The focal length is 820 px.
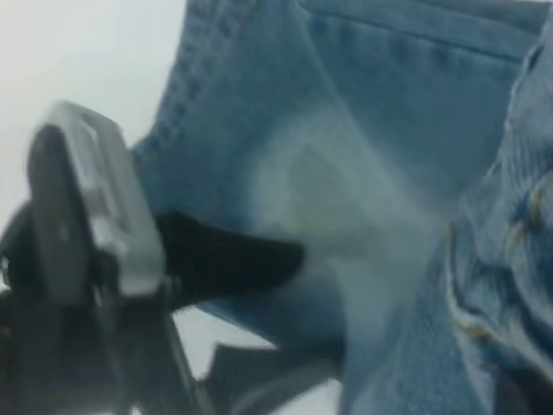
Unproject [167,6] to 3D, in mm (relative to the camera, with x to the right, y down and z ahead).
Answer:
(-75, -139, 570)

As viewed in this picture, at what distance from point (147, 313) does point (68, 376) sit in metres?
0.041

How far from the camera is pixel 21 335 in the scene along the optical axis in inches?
12.82

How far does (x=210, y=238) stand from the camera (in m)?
0.396

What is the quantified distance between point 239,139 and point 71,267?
0.173m

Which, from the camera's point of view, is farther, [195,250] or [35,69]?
[35,69]

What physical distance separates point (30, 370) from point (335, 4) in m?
0.249

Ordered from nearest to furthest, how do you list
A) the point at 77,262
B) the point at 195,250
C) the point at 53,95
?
1. the point at 77,262
2. the point at 195,250
3. the point at 53,95

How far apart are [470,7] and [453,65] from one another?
0.033 m

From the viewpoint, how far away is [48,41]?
0.661 m

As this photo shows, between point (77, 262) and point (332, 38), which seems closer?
point (77, 262)

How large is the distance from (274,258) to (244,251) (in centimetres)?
1.8

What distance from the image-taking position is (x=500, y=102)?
374 mm

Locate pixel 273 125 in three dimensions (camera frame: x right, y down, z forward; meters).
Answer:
(-0.002, -0.045, 0.451)

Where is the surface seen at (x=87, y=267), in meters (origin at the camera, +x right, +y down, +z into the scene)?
(-0.070, 0.022, 0.305)

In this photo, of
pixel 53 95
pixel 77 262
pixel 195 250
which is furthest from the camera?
pixel 53 95

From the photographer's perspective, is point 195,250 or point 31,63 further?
point 31,63

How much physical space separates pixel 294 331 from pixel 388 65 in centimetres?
14.2

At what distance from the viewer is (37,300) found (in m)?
0.331

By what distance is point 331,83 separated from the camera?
436 mm

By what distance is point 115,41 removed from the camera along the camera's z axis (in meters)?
0.603

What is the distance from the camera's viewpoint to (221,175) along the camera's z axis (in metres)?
0.457

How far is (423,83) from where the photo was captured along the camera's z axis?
15.92 inches
